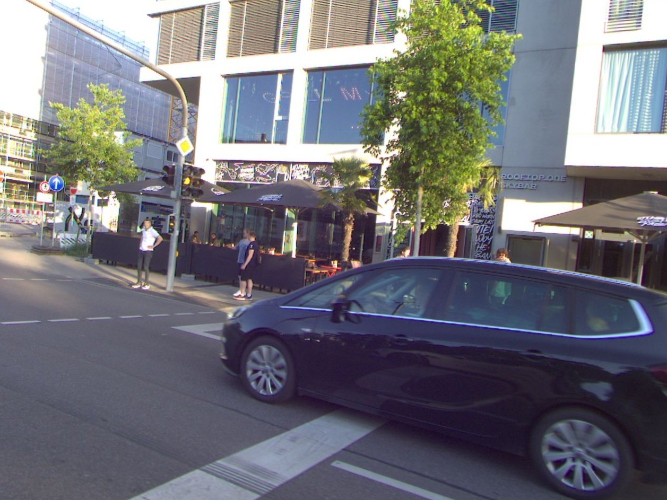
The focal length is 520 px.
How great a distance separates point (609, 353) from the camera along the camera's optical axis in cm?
398

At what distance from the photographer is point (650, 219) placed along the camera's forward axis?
1209cm

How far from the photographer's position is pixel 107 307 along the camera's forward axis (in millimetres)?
10114

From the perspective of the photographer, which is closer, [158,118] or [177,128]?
[177,128]

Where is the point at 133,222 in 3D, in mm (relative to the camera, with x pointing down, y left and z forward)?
(-1718, 13033, 33093)

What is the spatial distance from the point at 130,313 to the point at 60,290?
3.03 metres

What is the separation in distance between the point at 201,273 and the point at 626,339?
1359 centimetres

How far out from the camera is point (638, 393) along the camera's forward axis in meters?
3.89

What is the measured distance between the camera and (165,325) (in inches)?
350

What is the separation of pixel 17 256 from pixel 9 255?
29 cm

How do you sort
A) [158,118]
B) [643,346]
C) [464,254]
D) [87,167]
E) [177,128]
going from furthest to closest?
[158,118] > [177,128] > [87,167] > [464,254] > [643,346]

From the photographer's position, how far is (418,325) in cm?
453

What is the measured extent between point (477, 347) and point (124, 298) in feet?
31.9

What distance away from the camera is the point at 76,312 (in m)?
8.98

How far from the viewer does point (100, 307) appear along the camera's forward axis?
9.81 metres

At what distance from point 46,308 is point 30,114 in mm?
48130

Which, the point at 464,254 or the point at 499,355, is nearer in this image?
the point at 499,355

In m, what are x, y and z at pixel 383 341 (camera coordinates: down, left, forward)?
(0.77, -0.42, 4.63)

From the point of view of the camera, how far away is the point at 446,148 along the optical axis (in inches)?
389

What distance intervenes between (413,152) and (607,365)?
8008mm

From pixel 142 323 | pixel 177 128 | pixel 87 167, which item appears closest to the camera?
pixel 142 323

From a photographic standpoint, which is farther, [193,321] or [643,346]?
[193,321]

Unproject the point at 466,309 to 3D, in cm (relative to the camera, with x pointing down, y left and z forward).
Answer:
(52, -118, 484)
